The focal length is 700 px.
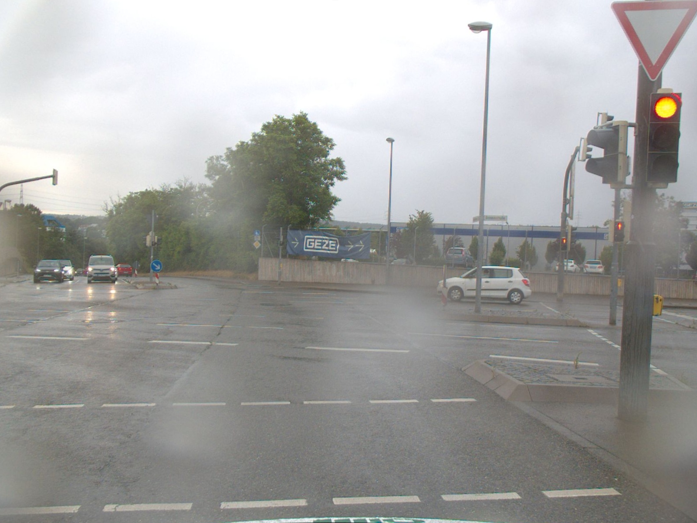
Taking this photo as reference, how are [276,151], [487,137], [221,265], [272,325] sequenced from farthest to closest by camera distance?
[221,265]
[276,151]
[487,137]
[272,325]

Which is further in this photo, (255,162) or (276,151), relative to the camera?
(255,162)

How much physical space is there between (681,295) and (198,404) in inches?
1238

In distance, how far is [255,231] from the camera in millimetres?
47590

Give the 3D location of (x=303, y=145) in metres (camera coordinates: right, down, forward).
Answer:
(-3.16, -7.67, 48.81)

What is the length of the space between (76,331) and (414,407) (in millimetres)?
9711

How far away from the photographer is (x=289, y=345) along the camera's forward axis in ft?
40.9

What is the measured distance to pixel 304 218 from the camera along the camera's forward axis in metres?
50.7

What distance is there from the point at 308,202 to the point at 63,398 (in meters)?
42.9

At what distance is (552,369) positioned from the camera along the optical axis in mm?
9171

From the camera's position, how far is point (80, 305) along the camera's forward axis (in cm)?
2264

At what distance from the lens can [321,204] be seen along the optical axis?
165ft

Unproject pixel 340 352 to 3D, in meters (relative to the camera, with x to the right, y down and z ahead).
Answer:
(-0.14, 1.43, 11.64)

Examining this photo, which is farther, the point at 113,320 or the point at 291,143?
the point at 291,143

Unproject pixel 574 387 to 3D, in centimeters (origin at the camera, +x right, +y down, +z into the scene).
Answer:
(259, 137, 811)

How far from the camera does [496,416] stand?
23.1 feet

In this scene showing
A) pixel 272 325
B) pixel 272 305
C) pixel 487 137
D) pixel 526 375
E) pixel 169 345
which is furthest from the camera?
pixel 272 305

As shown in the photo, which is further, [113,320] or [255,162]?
[255,162]

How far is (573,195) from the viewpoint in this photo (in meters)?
32.0

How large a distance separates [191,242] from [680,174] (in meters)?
75.7

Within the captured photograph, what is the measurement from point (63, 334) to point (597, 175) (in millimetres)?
10984

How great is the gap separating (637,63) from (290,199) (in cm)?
4427

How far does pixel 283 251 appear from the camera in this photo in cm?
4928
